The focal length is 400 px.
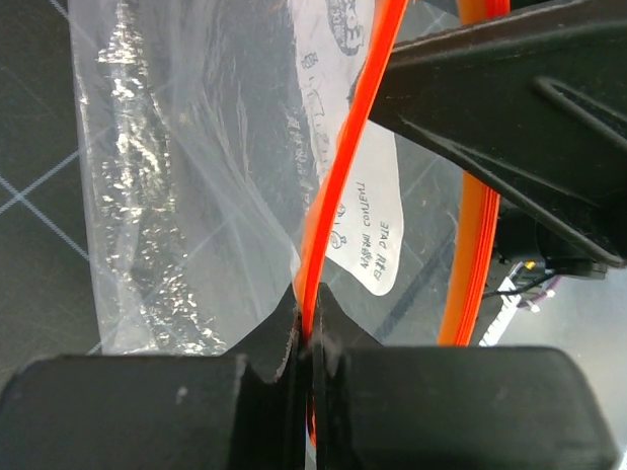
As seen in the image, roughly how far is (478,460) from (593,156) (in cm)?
8.6

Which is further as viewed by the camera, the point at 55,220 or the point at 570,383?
the point at 55,220

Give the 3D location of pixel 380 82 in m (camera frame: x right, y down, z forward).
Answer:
(0.014, -0.031, 0.082)

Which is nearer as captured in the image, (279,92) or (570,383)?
(570,383)

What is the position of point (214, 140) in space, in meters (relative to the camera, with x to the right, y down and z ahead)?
(-0.080, -0.077, 0.323)

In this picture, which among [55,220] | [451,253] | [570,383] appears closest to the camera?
[570,383]

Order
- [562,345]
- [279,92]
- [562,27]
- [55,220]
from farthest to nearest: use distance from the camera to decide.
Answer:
[562,345]
[279,92]
[55,220]
[562,27]

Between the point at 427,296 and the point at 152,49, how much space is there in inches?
13.48

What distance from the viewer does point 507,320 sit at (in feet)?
1.57

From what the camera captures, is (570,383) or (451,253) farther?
(451,253)

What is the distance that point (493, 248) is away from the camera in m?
0.45

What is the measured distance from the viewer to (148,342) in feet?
0.98

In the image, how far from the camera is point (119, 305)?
29.2 centimetres

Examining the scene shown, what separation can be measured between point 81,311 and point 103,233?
57mm

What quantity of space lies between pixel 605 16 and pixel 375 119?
0.04 m

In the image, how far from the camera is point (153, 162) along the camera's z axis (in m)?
0.30

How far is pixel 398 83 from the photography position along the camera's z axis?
0.08m

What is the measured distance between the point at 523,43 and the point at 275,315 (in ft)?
0.28

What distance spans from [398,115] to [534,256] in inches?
15.50

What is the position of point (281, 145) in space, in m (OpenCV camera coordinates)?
(-0.027, -0.075, 0.332)

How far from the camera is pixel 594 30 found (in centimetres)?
6.8

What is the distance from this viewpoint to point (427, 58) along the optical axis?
7.7cm

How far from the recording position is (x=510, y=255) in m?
0.44
